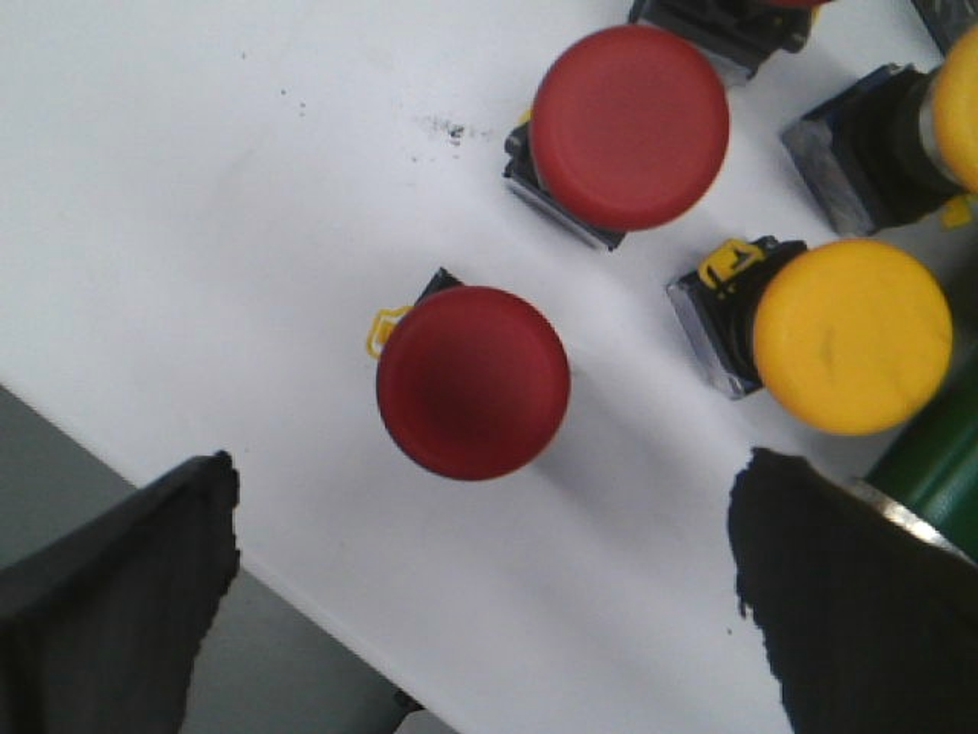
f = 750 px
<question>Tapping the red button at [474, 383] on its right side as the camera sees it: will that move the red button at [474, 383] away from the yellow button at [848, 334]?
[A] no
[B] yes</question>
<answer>[B]</answer>
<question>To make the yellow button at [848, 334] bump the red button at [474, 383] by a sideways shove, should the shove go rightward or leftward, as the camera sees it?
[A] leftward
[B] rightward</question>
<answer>[A]</answer>
